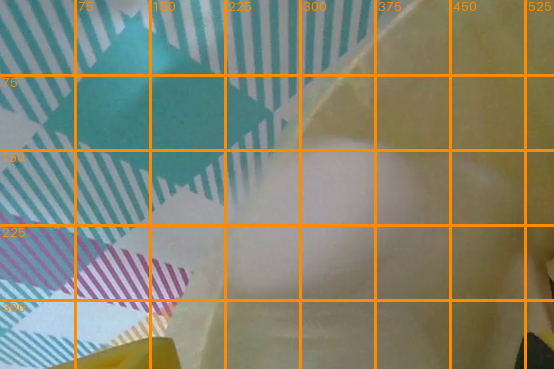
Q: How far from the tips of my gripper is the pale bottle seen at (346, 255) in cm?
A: The fingertips are 6.8cm from the pale bottle seen at (346, 255).
